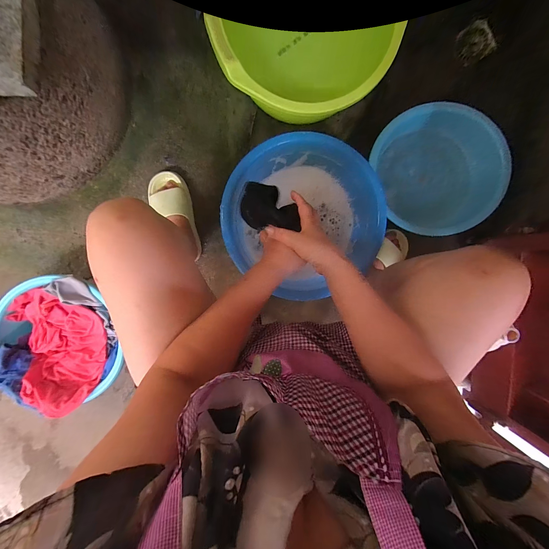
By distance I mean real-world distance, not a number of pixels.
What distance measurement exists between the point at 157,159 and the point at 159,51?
26.2 cm

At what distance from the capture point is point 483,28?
71.8 cm

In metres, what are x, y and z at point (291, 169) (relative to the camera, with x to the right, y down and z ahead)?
(0.047, -0.284, 0.694)

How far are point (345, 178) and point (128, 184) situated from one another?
0.584 meters

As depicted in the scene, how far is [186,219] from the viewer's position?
666mm

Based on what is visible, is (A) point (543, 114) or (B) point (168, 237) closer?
(B) point (168, 237)

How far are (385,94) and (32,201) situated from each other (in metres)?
1.017

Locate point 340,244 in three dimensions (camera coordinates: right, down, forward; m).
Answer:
(0.187, -0.086, 0.724)

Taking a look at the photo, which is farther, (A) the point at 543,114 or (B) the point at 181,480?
(A) the point at 543,114

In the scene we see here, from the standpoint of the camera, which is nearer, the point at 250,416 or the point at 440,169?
the point at 250,416

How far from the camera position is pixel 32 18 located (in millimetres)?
334

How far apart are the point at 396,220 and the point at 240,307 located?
0.535 m

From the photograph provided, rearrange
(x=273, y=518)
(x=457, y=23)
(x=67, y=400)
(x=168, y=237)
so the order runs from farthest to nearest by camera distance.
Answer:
(x=457, y=23) > (x=67, y=400) > (x=168, y=237) > (x=273, y=518)

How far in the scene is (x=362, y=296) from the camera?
0.351m

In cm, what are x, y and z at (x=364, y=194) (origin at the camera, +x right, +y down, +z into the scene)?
(23.1, -20.7, 65.7)

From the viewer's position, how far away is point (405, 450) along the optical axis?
0.192m

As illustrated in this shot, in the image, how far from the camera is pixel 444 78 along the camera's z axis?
31.20 inches

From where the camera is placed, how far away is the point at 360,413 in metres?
0.224

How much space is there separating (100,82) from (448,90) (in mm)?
985

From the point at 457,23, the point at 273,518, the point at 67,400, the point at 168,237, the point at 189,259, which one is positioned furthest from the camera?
the point at 457,23

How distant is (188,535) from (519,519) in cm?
20.6

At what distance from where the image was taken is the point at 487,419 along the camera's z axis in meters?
0.635

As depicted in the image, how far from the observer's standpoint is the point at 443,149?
0.720m
